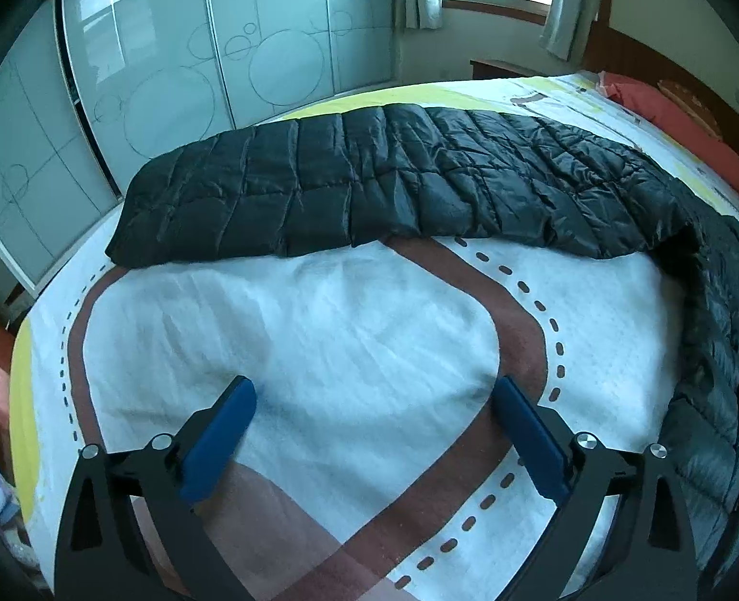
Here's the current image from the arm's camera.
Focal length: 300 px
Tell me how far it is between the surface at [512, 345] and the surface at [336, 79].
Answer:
I'd say 202.5 cm.
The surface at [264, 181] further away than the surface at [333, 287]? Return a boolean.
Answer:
True
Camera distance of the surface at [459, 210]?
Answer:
15.4 cm or so.
